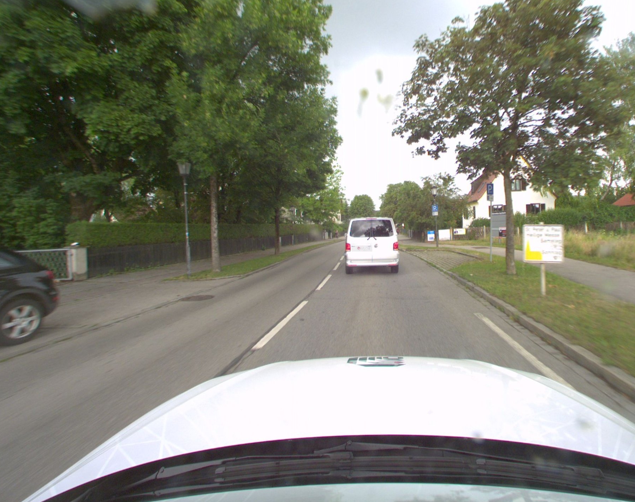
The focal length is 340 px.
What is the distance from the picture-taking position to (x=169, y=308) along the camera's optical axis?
8042 millimetres

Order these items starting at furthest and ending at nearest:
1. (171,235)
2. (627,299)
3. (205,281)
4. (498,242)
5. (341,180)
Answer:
1. (341,180)
2. (498,242)
3. (171,235)
4. (205,281)
5. (627,299)

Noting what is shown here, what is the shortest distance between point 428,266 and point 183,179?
11295mm

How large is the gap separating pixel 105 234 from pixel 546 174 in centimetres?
1486

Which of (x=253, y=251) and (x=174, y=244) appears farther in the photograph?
(x=253, y=251)

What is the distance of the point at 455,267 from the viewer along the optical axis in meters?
11.5

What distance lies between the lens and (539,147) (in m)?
9.38

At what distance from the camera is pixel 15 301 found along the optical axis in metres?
5.97

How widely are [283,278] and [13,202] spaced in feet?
33.1

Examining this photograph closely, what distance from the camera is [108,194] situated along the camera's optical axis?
587 inches

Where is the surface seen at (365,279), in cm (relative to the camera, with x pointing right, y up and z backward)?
(153, -86, -1039)

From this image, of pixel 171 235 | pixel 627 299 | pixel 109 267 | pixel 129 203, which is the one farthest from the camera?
pixel 129 203

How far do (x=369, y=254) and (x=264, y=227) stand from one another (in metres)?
19.7

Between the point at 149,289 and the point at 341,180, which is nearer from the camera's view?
the point at 149,289

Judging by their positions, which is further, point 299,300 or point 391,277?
point 391,277

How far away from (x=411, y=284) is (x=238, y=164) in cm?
1535

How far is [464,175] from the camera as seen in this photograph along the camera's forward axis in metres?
11.0

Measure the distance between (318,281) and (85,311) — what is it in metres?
5.44

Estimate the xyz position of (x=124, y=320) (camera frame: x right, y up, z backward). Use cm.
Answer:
(-364, -129, -743)

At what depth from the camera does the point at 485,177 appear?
34.3 ft

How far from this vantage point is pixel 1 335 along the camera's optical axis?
5888mm

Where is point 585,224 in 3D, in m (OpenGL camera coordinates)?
(23.30, 2.20, -26.46)

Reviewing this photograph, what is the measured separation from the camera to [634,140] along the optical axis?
23632 millimetres
